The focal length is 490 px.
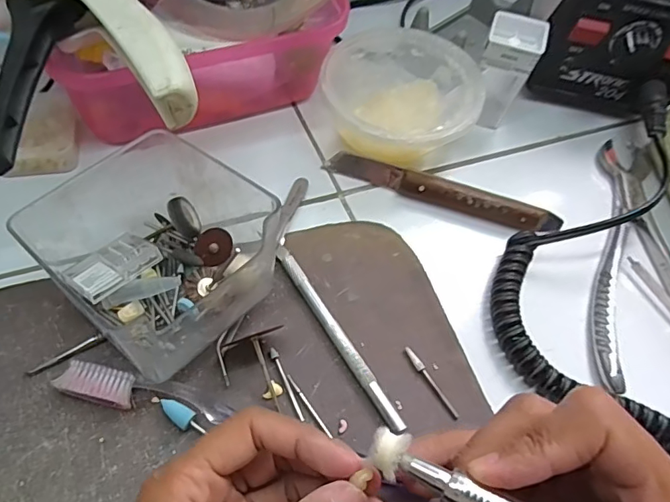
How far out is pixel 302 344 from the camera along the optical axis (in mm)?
268

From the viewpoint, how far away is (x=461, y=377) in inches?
10.70

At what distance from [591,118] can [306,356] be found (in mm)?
288

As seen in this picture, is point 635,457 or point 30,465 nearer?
point 635,457

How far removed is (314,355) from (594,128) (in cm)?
28.2

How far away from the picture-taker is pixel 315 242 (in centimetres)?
30.9

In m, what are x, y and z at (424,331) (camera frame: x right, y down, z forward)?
(0.048, 0.047, 0.284)

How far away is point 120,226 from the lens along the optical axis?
26.8cm

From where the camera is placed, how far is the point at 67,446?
0.215 metres

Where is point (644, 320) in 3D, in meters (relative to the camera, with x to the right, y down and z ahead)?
(0.182, 0.045, 0.327)

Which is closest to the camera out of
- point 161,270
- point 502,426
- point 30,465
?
point 502,426

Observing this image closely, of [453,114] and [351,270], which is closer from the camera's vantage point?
[351,270]

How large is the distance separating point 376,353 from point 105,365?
0.144 m

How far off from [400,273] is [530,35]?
0.604 ft

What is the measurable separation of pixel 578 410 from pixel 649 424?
13.6 centimetres

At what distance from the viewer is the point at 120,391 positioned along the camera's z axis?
0.225 meters

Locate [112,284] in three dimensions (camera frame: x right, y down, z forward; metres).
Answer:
(-0.115, 0.017, 0.240)

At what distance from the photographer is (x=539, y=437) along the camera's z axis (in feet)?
0.542

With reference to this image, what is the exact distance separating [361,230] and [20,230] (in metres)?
0.194

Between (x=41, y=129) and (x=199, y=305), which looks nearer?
(x=199, y=305)

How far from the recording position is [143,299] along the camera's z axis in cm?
25.0

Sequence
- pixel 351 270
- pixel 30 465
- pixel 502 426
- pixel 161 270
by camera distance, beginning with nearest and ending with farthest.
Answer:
pixel 502 426, pixel 30 465, pixel 161 270, pixel 351 270

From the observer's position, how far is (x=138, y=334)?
236mm
